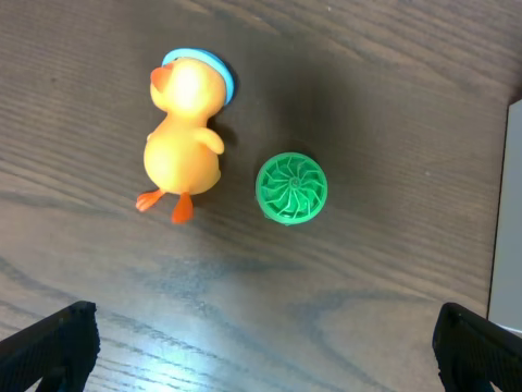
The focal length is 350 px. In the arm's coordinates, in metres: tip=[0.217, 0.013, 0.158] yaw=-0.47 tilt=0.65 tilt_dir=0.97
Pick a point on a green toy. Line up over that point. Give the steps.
Green toy: at (291, 179)
Going straight down, the gripper lands at: (237, 285)
Offset right in the image ≈ 0.035 m
Offset up in the image ≈ 0.074 m
Image right, in the arm's axes = (cos(yaw), sin(yaw)) = (cos(-0.47), sin(-0.47)) = (0.892, -0.453)
Image up, in the arm's axes = (-sin(yaw), cos(yaw)) = (0.453, 0.892)
Move = offset right × image right + offset up × image up = 0.035 × (0.892, -0.453) + 0.074 × (0.453, 0.892) = (0.065, 0.050) m
Target = tip + move = (0.217, 0.013) + (0.065, 0.050) = (0.282, 0.063) m
Distance to move = √(0.065² + 0.050²) = 0.082 m
Lined up before the move (within 0.02 m)? 0.082 ≥ 0.02, so no
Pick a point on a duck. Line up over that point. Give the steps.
Duck: at (191, 83)
Going straight down, the gripper lands at: (237, 285)
Offset right in the image ≈ -0.034 m
Offset up in the image ≈ 0.134 m
Image right, in the arm's axes = (cos(yaw), sin(yaw)) = (cos(-0.47), sin(-0.47)) = (0.892, -0.453)
Image up, in the arm's axes = (-sin(yaw), cos(yaw)) = (0.453, 0.892)
Move = offset right × image right + offset up × image up = -0.034 × (0.892, -0.453) + 0.134 × (0.453, 0.892) = (0.030, 0.135) m
Target = tip + move = (0.217, 0.013) + (0.030, 0.135) = (0.247, 0.148) m
Distance to move = √(0.030² + 0.135²) = 0.138 m
Lined up before the move (within 0.02 m)? 0.138 ≥ 0.02, so no
